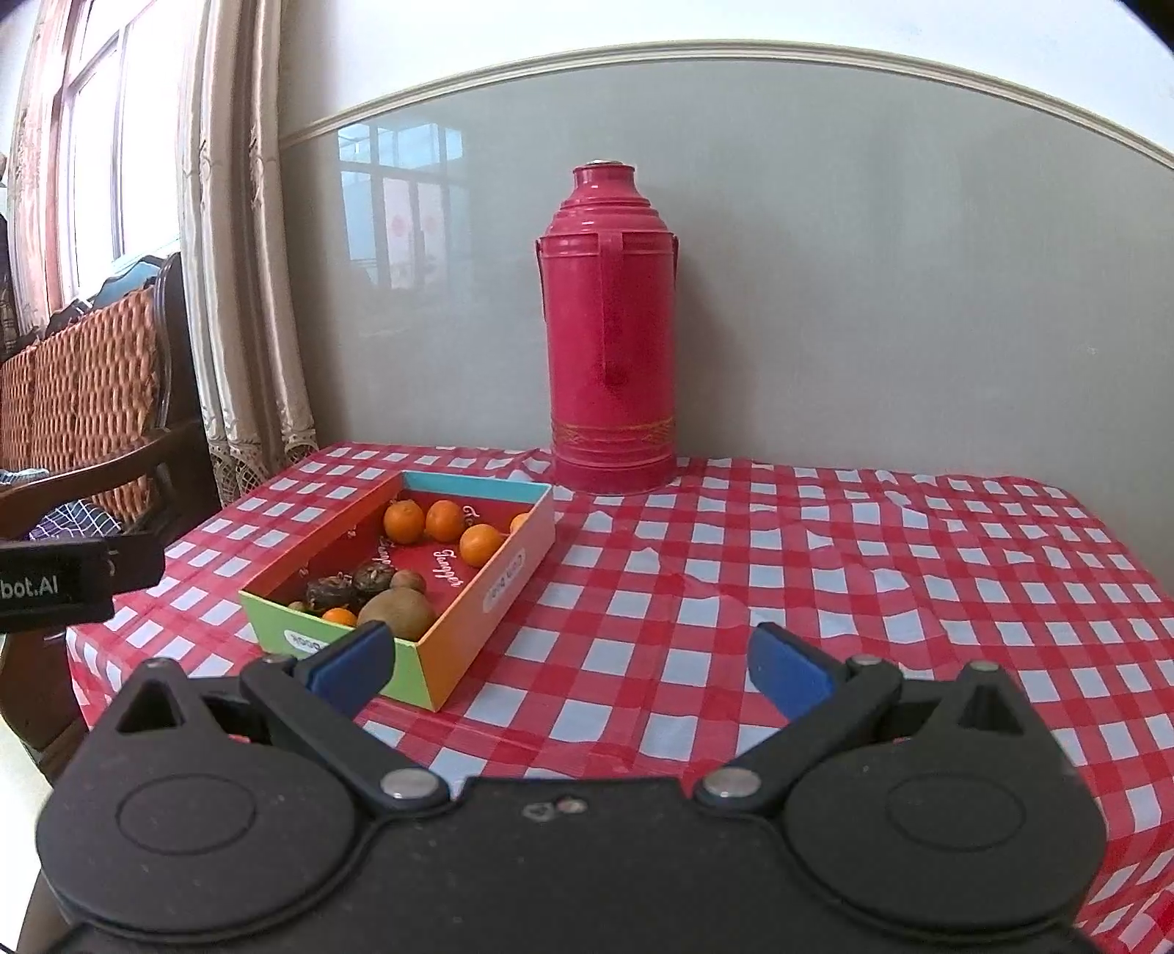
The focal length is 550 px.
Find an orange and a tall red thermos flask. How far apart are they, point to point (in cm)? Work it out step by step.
Orange: pixel (401, 518), depth: about 49.8 cm
Tall red thermos flask: pixel (605, 249), depth: about 46.6 cm
Difference in the image plane: about 31.3 cm
Depth difference = 49.8 - 46.6 = 3.2 cm
Straight-line distance = sqrt(difference in the image plane^2 + depth difference^2) = sqrt(31.3^2 + 3.2^2) = 31.5 cm
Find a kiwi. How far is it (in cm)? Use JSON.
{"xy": [401, 607], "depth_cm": 35.6}
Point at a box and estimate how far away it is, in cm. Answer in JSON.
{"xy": [470, 601], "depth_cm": 35.2}
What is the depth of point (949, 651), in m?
0.316
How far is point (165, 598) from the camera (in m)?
0.422
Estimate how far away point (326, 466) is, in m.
0.729
